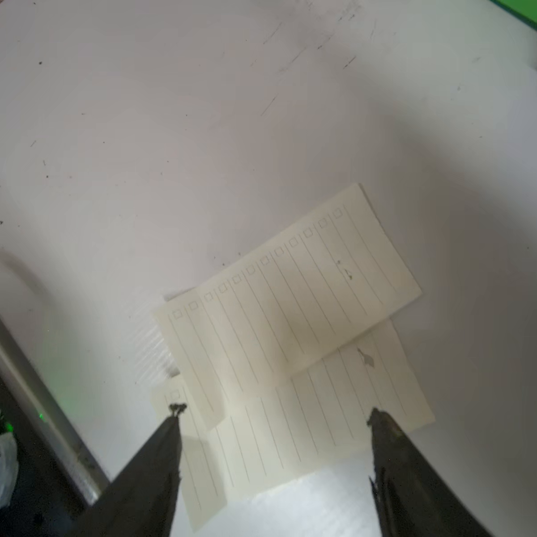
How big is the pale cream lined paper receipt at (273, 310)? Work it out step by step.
True size ≈ 13.8 cm
Edge pixels: (180, 370), (388, 239)
Apparent size = √((388 − 180)² + (370 − 239)²) = 246 px
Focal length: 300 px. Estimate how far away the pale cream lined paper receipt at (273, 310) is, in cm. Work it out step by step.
Distance from the camera = focal length × true size / apparent size = 300 × 13.8 / 246 = 16.8 cm
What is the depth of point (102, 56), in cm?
21.4
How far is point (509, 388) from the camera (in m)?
0.153
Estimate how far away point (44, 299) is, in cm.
19.1
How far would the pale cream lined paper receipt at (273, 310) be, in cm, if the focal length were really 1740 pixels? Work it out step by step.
Distance from the camera = focal length × true size / apparent size = 1740 × 13.8 / 246 = 97.6 cm
